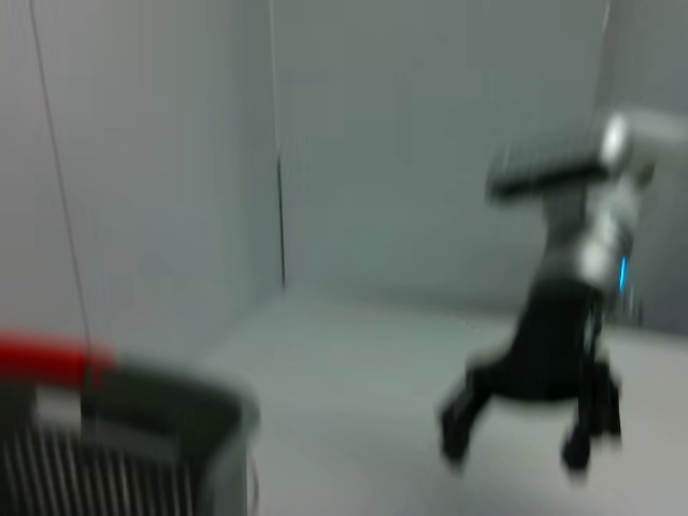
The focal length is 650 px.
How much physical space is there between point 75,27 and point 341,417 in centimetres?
43.2

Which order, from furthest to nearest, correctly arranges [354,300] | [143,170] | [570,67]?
[354,300], [570,67], [143,170]

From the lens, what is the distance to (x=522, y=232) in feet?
2.692

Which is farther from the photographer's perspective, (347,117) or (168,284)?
(347,117)

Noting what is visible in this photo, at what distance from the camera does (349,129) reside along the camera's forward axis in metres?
0.840

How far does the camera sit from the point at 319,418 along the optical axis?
670 mm

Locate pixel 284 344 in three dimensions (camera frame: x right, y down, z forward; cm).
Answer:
(-6.6, 10.4, 82.2)

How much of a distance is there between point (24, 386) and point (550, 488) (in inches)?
16.84

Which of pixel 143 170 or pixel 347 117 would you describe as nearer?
pixel 143 170

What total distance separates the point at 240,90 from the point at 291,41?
0.107 metres

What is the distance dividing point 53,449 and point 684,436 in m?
0.564

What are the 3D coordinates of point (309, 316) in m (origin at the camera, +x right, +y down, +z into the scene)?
(-0.038, 0.076, 0.901)

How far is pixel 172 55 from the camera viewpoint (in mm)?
650

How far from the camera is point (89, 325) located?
575 mm

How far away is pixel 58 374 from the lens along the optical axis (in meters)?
0.412

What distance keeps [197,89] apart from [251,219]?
0.619 ft

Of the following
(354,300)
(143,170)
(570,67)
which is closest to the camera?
(143,170)

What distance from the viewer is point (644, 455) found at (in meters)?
0.613

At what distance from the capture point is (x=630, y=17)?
71.6 centimetres

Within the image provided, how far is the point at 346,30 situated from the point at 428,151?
177 mm

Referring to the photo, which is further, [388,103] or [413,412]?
[388,103]

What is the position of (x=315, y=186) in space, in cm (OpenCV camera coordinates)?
(-2.9, -10.1, 87.9)

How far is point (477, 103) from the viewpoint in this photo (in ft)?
2.577
